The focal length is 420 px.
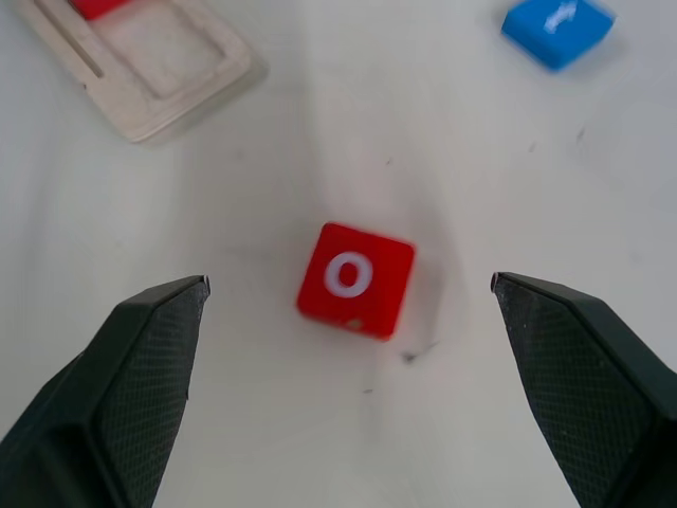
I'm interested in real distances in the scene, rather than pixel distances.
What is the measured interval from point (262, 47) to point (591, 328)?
0.185m

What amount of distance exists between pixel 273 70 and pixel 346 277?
11.0 centimetres

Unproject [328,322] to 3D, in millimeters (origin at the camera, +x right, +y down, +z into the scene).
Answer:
(-1, 22, 137)

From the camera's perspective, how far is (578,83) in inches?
7.04

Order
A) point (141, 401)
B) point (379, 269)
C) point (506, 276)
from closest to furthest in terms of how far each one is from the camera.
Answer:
point (141, 401) → point (506, 276) → point (379, 269)

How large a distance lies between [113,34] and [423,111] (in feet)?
0.484

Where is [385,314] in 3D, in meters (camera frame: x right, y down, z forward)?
(0.017, 0.020, 0.136)

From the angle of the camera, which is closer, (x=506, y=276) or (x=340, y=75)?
(x=506, y=276)

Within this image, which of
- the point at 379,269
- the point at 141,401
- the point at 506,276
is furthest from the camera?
the point at 379,269

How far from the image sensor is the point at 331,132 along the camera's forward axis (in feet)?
0.578

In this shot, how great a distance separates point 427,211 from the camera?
0.161m

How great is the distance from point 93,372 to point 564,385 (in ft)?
0.254

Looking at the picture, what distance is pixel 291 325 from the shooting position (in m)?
0.146

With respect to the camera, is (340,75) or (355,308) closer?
(355,308)

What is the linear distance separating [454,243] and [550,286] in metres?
0.070

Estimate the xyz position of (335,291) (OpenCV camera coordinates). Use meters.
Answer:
(0.001, 0.012, 0.138)

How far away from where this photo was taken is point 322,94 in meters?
0.184

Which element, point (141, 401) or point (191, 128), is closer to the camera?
point (141, 401)

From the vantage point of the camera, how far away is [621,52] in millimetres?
183

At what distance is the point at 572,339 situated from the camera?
0.235 ft

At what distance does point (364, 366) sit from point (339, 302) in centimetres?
2.4

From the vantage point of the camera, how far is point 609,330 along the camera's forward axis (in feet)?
0.223

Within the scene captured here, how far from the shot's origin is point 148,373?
0.226ft
